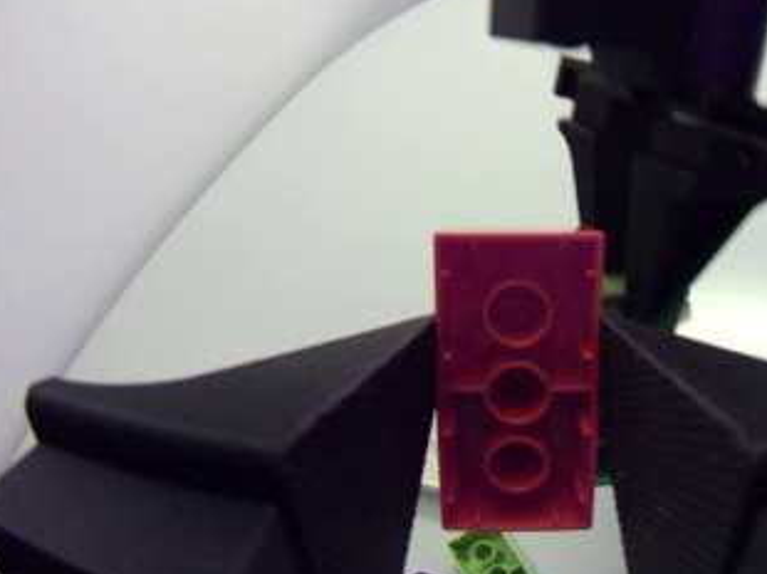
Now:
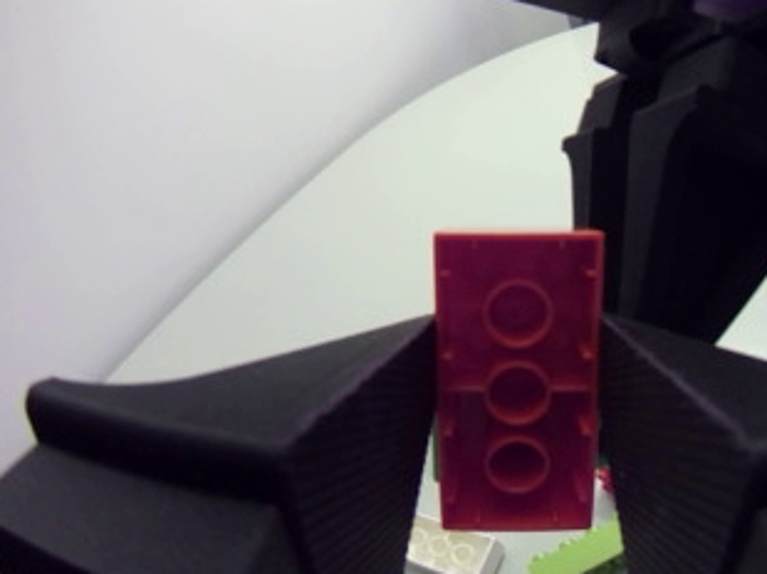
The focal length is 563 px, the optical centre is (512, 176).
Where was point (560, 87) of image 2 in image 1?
hidden
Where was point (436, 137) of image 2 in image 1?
[386, 73]
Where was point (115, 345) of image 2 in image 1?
[83, 318]
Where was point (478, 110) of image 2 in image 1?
[426, 44]
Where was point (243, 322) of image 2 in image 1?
[212, 275]
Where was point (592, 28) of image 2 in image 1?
out of view
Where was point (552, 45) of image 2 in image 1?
out of view
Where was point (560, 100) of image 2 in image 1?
hidden
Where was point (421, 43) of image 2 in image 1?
out of view
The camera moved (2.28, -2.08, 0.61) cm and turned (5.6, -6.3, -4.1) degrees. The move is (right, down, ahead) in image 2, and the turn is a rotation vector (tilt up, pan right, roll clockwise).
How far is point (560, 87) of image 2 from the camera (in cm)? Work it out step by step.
Match in image 1: hidden, so can't triangulate
Estimated depth ≈ 76.2 cm
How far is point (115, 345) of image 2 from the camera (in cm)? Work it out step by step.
Match in image 1: (83, 318)
Lens distortion: too large to triangulate
Estimated depth ≈ 54.7 cm
